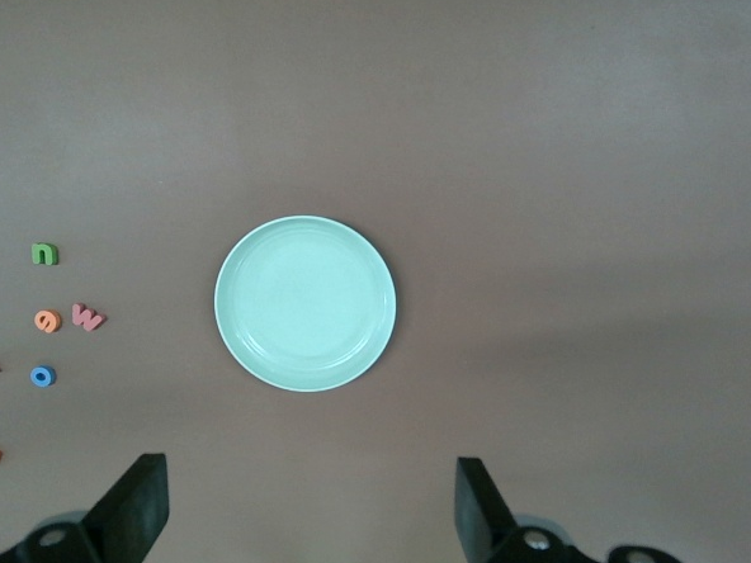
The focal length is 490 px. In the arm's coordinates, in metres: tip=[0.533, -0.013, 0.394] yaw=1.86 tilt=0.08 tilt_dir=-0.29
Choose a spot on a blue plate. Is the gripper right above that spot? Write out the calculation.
Blue plate: at (303, 288)
Spot straight below the gripper: (350, 279)
Offset right in the image ≈ -0.052 m
Offset up in the image ≈ -0.011 m
Image right, in the arm's axes = (cos(yaw), sin(yaw)) = (cos(1.86), sin(1.86)) = (-0.285, 0.958)
Image up, in the arm's axes = (-sin(yaw), cos(yaw)) = (-0.958, -0.285)
Move = offset right · image right + offset up · image up = -0.052 · (-0.285, 0.958) + (-0.011) · (-0.958, -0.285) = (0.025, -0.047) m
Goal = tip + move = (0.533, -0.013) + (0.025, -0.047) = (0.558, -0.060) m
Distance to move = √(0.025² + (-0.047)²) = 0.053 m
Lined up (within 0.02 m)? 0.053 ≥ 0.02, so no
